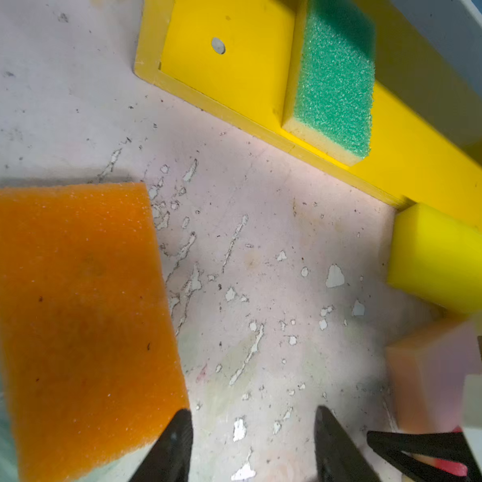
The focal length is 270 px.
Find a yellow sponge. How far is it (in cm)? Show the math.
Pixel: (441, 252)
Endpoints: (426, 299), (458, 221)
Size in pixels = sqrt((458 - 426)^2 + (299 - 221)^2) = 84 px
True size ≈ 7.3 cm
Depth = focal length * true size / size in pixels = 270 * 7.3 / 84 = 23.5 cm
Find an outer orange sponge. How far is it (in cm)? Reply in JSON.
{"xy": [66, 248], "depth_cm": 12.2}
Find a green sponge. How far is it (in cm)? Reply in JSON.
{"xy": [329, 99], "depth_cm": 19.1}
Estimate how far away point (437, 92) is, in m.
0.306
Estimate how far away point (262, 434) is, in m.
0.176
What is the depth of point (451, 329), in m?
0.250
